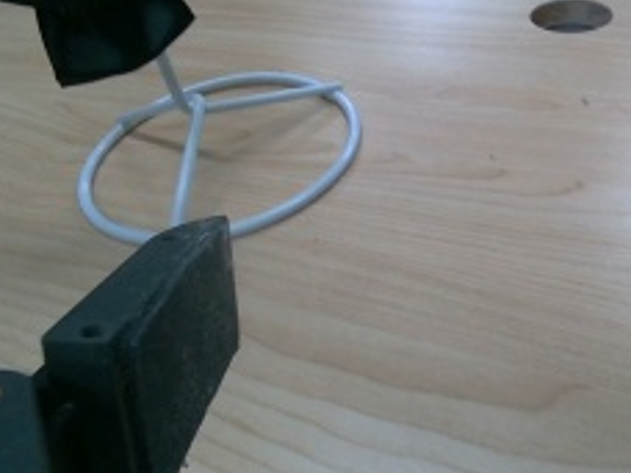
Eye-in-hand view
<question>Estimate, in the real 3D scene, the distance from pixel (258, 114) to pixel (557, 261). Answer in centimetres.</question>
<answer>18.2 centimetres.</answer>
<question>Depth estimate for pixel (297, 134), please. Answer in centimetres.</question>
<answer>30.7 centimetres.</answer>
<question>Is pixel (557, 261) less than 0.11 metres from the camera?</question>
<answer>No.</answer>
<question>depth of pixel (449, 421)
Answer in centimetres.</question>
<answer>17.6 centimetres.</answer>
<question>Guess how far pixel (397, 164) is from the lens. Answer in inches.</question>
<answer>10.7 inches.</answer>
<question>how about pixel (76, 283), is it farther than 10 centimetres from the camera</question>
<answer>Yes.</answer>
